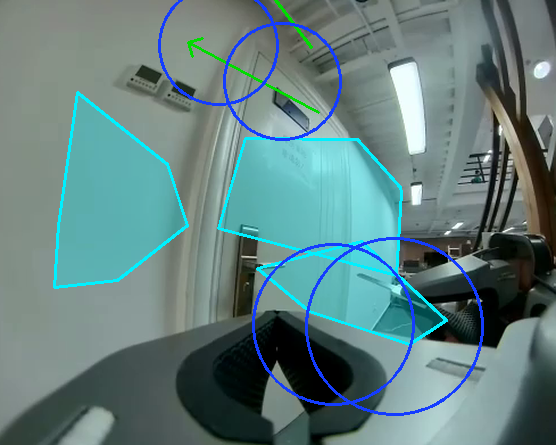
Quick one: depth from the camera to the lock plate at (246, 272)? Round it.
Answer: 0.53 metres
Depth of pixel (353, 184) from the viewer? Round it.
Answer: 1.33 metres
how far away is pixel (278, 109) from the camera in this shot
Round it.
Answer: 0.71 metres
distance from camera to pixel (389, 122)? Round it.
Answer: 1.49 metres
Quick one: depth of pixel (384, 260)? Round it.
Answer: 2.31 metres
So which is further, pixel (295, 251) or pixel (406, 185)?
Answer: pixel (406, 185)
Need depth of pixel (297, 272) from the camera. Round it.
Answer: 0.73 metres
